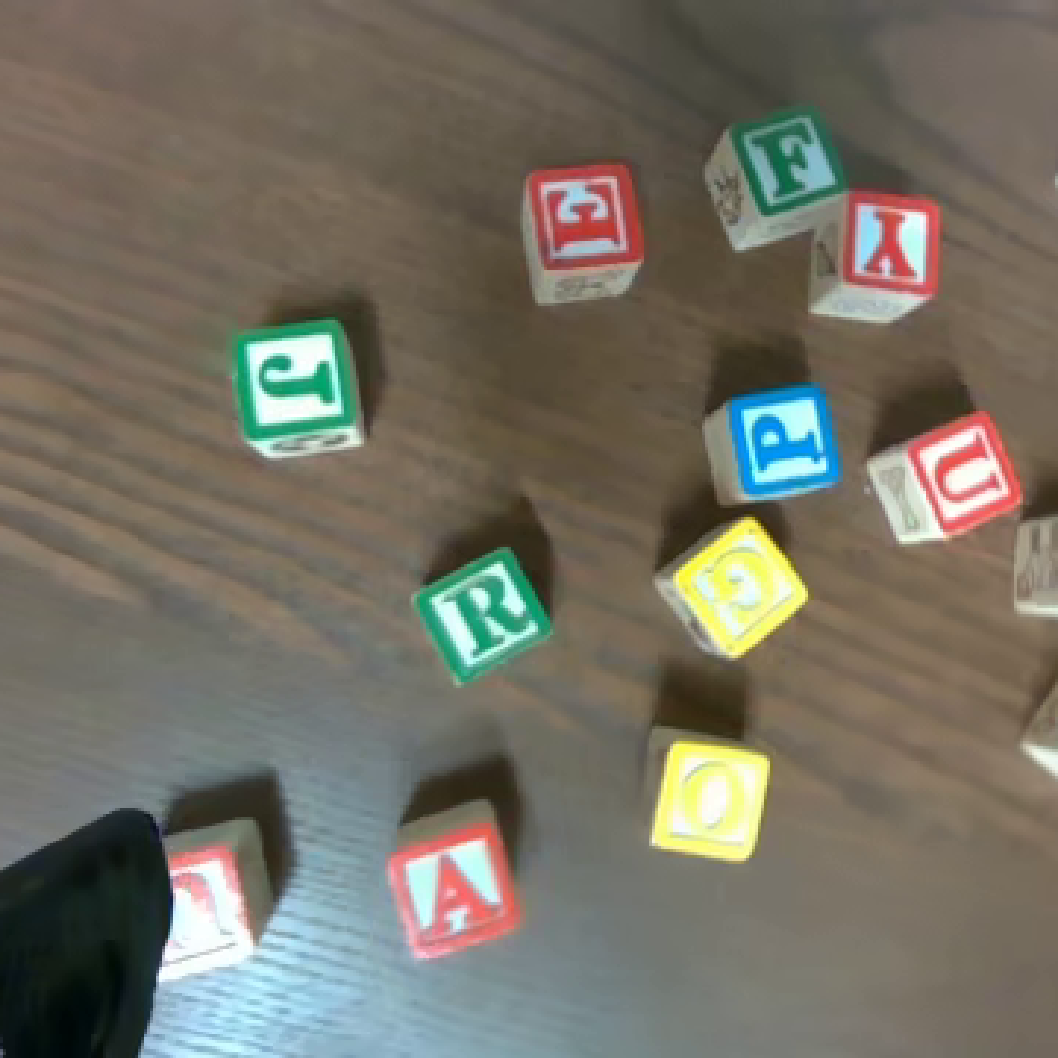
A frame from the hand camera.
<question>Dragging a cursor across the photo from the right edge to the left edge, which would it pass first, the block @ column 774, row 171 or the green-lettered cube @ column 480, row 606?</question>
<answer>the block</answer>
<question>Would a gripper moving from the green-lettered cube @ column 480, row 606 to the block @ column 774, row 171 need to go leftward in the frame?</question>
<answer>no</answer>
